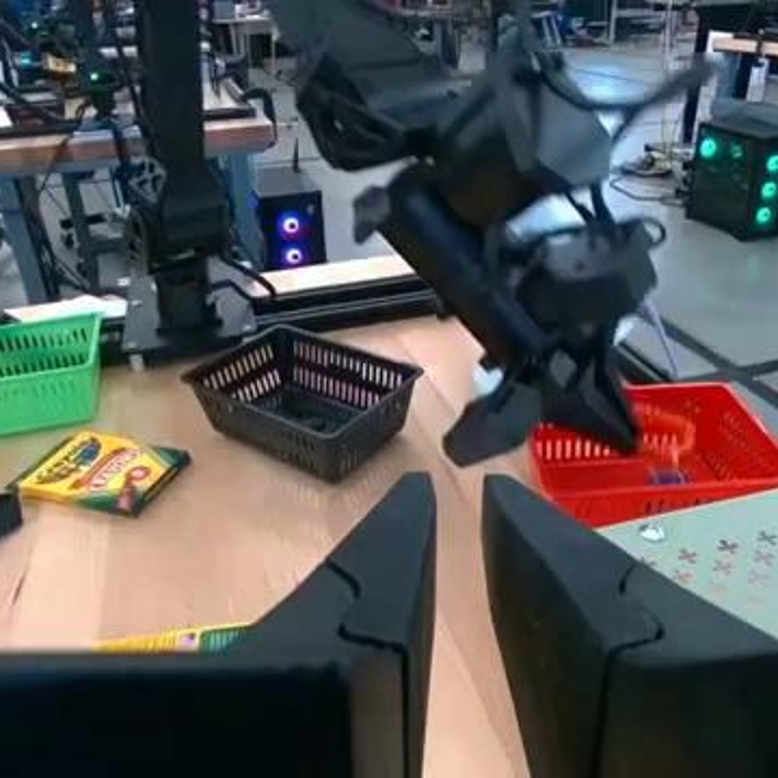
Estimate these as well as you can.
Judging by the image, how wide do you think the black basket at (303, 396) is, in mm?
Around 162 millimeters, I'd say.
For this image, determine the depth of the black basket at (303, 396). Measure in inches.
Roughly 23.8 inches.
